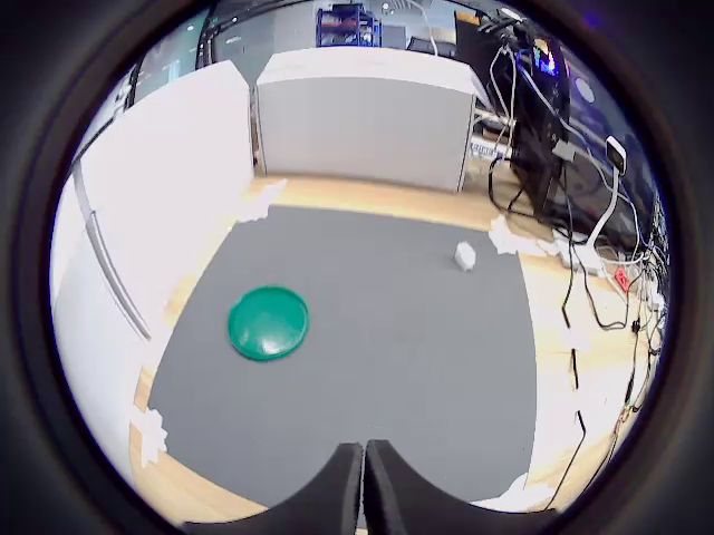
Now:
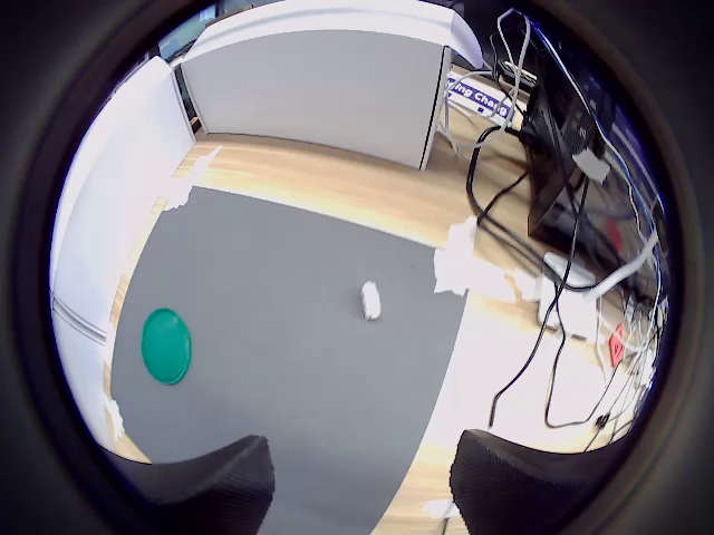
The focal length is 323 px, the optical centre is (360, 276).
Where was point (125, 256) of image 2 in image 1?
[189, 257]
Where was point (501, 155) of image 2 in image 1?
[502, 181]
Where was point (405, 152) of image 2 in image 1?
[443, 177]
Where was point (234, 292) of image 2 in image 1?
[348, 268]
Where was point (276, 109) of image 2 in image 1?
[347, 145]
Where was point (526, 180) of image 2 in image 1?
[523, 193]
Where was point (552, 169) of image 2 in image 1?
[540, 174]
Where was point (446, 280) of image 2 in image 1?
[502, 247]
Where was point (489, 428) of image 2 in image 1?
[569, 329]
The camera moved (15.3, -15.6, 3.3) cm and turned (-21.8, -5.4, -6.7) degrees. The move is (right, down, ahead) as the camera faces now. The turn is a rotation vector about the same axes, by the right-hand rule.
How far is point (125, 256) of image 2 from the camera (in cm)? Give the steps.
In image 1: (189, 257)
Lens distortion: too large to triangulate
Depth by eye ≈ 30.4 cm
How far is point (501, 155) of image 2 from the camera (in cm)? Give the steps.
In image 1: (502, 181)
Lens distortion: too large to triangulate
Depth by eye ≈ 36.0 cm
